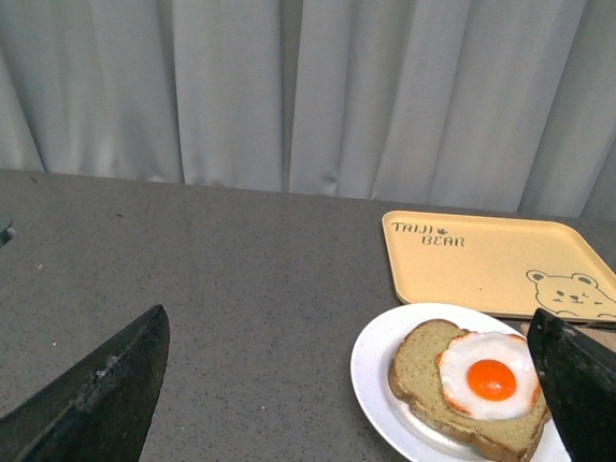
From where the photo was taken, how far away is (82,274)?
1.771ft

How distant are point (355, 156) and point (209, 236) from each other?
0.27m

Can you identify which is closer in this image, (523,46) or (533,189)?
(523,46)

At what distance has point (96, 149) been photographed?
0.75 m

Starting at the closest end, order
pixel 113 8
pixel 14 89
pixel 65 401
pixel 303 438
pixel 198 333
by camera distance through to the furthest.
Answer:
pixel 65 401, pixel 303 438, pixel 198 333, pixel 113 8, pixel 14 89

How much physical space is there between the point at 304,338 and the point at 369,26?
1.436 feet

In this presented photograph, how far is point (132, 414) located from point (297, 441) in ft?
1.05

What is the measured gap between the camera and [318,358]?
17.47 inches

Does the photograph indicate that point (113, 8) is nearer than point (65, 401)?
No

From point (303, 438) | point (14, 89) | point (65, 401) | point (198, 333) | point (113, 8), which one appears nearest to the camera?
point (65, 401)

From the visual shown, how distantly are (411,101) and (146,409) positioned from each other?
2.071 feet

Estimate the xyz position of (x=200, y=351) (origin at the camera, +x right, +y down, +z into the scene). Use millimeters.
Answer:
(-112, 126, 441)

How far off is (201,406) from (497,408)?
0.845ft

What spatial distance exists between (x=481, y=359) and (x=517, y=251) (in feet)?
1.08

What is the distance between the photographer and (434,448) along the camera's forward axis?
347mm

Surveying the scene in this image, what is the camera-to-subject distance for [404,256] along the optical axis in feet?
2.02

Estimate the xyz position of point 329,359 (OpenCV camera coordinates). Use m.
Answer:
(0.022, 0.134, 0.443)

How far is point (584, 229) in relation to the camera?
2.357 ft

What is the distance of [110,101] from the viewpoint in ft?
2.20

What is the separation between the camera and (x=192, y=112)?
68.9 cm

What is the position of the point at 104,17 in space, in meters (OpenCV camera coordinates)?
(-0.285, -0.300, 0.604)

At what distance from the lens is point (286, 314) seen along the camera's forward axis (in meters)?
0.50
